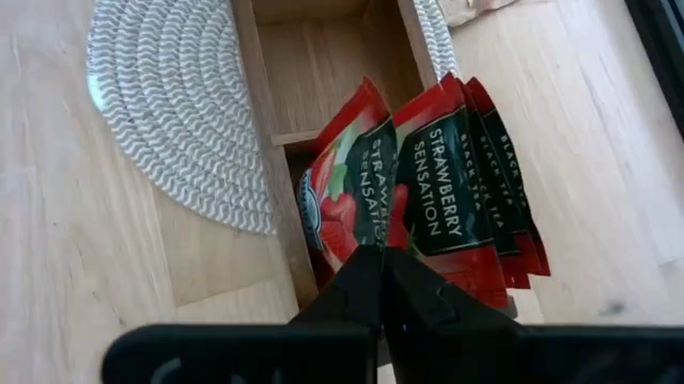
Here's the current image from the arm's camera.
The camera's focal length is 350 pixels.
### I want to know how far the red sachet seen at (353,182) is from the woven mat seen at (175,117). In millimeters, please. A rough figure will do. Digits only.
115

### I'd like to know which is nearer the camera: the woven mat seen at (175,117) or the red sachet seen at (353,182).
red sachet

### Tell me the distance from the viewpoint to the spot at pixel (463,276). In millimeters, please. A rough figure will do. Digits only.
103

